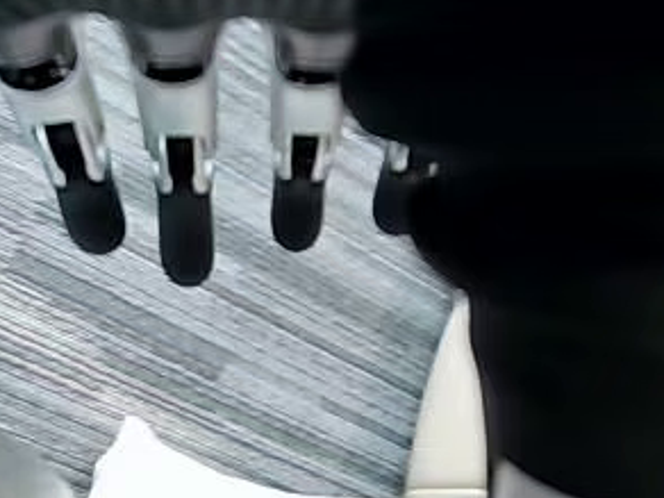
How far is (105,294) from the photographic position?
0.590m

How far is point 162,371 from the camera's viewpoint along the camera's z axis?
1.957ft

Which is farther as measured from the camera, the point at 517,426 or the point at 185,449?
the point at 185,449

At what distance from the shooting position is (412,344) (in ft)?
2.490

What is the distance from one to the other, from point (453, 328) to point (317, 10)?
0.651 meters

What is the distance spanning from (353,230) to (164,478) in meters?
0.354

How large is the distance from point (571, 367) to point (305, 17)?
42 millimetres

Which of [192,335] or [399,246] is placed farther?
[399,246]

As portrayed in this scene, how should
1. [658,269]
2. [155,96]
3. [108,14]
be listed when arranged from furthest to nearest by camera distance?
[155,96] → [108,14] → [658,269]

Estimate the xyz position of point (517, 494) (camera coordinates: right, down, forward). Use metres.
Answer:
(0.020, 0.026, 0.073)

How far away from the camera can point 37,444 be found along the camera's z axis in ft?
1.696

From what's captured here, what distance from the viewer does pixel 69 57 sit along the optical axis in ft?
0.413

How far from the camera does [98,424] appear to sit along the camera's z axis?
0.550 metres

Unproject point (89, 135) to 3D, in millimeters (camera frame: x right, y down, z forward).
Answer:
(-51, -24, 148)

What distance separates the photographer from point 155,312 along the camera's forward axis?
2.002 ft

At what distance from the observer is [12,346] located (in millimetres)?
531

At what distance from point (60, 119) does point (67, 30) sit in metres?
0.026

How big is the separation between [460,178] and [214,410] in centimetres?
57.8

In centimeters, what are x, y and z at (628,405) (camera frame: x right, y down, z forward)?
(2.7, 1.4, 6.4)

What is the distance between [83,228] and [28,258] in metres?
0.439

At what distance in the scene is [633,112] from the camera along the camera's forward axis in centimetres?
5.5

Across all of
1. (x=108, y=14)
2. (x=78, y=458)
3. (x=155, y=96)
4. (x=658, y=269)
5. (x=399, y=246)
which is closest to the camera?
(x=658, y=269)

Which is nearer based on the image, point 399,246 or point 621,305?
point 621,305
